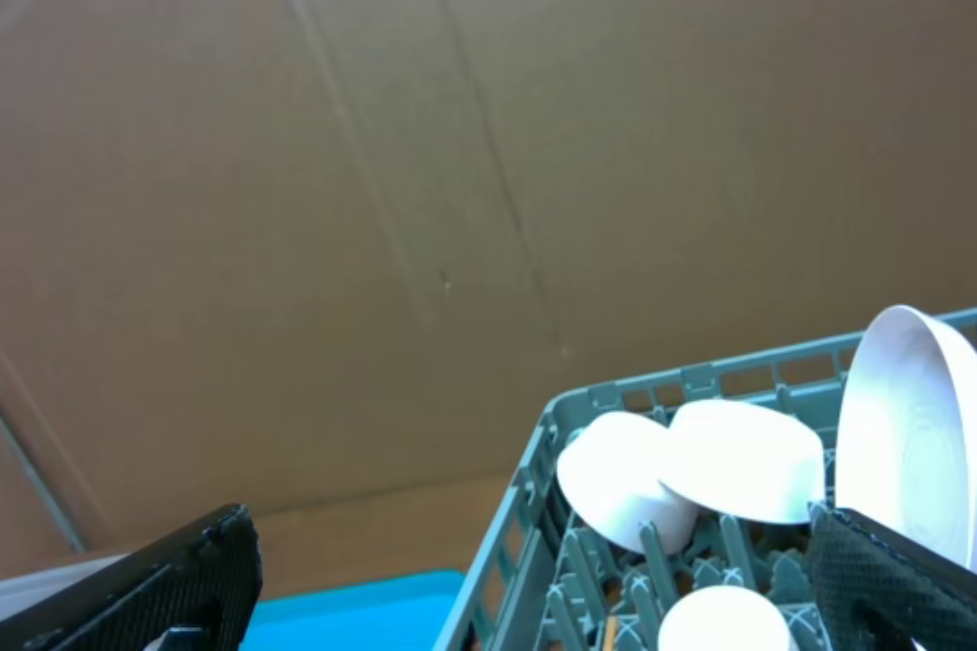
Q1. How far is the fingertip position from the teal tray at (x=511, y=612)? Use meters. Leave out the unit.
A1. 0.33

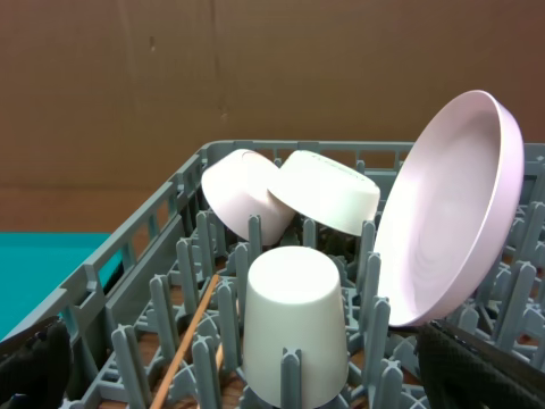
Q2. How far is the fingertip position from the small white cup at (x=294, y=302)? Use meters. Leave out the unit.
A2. 0.11

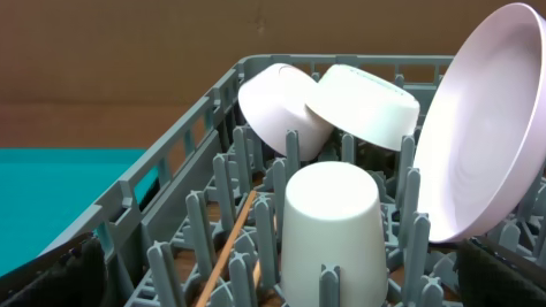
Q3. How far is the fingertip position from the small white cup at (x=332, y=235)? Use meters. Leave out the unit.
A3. 0.12

